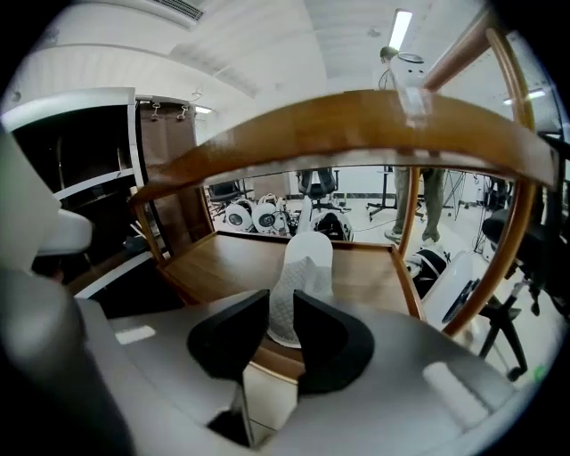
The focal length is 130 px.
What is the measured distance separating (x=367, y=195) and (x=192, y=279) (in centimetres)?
319.3

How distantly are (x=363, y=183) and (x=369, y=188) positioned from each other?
0.545 feet

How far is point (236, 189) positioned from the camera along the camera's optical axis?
2492 mm

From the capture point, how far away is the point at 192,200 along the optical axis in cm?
53.8

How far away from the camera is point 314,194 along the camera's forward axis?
1692mm

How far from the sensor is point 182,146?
0.449 m

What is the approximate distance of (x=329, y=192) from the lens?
164.8 centimetres

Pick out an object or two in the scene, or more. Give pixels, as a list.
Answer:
- white slipper [297, 275]

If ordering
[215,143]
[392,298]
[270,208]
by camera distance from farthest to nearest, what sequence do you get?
[270,208] > [392,298] > [215,143]

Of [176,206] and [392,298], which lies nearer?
[392,298]

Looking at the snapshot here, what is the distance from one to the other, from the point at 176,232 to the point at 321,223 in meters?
0.779

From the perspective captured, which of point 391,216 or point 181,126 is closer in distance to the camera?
point 181,126

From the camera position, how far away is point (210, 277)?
0.308 m

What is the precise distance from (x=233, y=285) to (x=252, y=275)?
0.049 m

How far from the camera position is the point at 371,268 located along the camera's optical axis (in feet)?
0.855

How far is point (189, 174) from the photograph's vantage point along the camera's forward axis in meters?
0.077

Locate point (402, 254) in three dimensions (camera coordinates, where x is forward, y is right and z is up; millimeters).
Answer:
(255, 286, -69)

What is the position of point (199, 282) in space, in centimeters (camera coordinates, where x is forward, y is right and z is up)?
(29.1, -20.5, -14.3)
